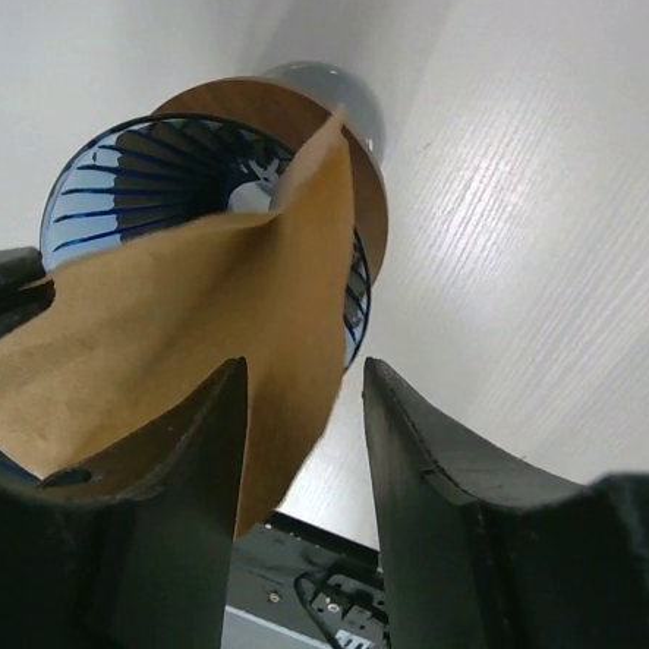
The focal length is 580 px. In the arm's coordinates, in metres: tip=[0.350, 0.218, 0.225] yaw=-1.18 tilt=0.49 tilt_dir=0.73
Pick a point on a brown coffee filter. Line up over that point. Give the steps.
Brown coffee filter: pixel (85, 399)
Where the gripper would land: (368, 185)
Offset right in the image ≈ -0.060 m
Offset up in the image ≈ -0.012 m
Image right, in the arm's axes = (cos(yaw), sin(yaw)) = (cos(-1.18), sin(-1.18)) = (0.381, -0.925)
Image up, in the arm's axes = (-sin(yaw), cos(yaw)) = (0.925, 0.381)
Move = offset right * image right + offset up * image up = -0.060 * (0.381, -0.925) + (-0.012) * (0.925, 0.381) = (-0.034, 0.051) m
New position = tip + move = (0.350, 0.218) + (-0.034, 0.051) = (0.316, 0.269) m
Length of the move = sqrt((-0.034)^2 + 0.051^2) = 0.061 m
Lined up to begin with (within 0.02 m)? 0.061 >= 0.02, so no
